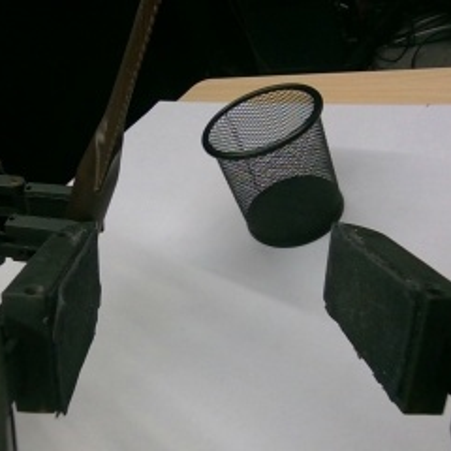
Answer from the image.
What is the longest measurement of the cup at 273,164?
Answer:
Somewhere around 5.0 inches.
Measure the width of the cup at 273,164 from the image.
Answer:
2.9 inches, roughly.
Estimate the distance between the camera and the cup at 273,164.
Answer:
About 10.9 inches from the camera.
